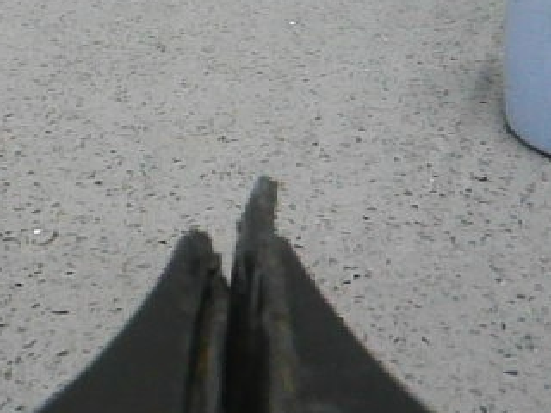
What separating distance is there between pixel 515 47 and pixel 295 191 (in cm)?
9.8

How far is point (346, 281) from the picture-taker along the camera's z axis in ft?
0.789

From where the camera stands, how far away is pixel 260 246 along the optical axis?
0.372 ft

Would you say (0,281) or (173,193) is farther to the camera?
(173,193)

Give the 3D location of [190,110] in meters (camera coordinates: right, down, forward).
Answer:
(-0.032, -0.036, 0.316)

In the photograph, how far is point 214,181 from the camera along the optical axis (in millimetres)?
277

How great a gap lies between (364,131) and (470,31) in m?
0.126

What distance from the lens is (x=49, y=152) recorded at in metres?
0.284

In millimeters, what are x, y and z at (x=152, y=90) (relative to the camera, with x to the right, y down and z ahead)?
(-49, -46, 329)

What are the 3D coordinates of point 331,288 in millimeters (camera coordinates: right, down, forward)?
(15, 22, 238)

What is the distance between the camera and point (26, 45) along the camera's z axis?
13.97 inches

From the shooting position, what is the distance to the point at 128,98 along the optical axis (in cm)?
32.0

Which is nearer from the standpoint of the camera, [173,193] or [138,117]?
[173,193]

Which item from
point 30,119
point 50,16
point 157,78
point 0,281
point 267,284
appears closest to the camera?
point 267,284

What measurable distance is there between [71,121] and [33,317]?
104 mm

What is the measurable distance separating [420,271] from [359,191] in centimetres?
4.2

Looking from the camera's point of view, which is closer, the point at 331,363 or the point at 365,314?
the point at 331,363

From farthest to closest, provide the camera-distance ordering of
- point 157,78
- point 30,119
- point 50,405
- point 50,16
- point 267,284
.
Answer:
point 50,16, point 157,78, point 30,119, point 267,284, point 50,405

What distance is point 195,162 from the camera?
28.6 centimetres

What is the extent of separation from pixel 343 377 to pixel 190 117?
23.7 centimetres

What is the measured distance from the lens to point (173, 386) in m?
0.079

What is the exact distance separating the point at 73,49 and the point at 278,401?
0.300m

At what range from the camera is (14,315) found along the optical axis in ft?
0.715
